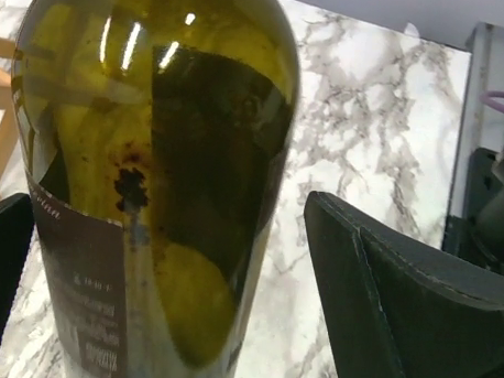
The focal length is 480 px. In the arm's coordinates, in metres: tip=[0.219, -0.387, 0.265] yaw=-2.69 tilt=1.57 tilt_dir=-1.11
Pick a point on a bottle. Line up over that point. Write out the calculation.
Bottle: at (156, 74)
Where the gripper would land: (168, 203)
Error right in the picture ≈ -0.002 m
Error up in the picture ≈ -0.011 m (measured parallel to the ground, though from here the point appears above the landing spot)
Picture right, in the arm's axes = (cos(yaw), sin(yaw)) = (cos(-2.69), sin(-2.69)) = (-0.900, -0.436)
Picture up, in the arm's axes = (-sin(yaw), cos(yaw)) = (0.436, -0.900)
Move = error right × picture right + error up × picture up = -0.002 × (-0.900, -0.436) + (-0.011) × (0.436, -0.900) = (-0.003, 0.011) m
New position = tip + move = (0.219, -0.387) + (-0.003, 0.011) = (0.216, -0.376) m
Distance to move = √((-0.003)² + 0.011²) = 0.011 m
Lined up before the move (within 0.02 m)? 0.011 < 0.02, so yes
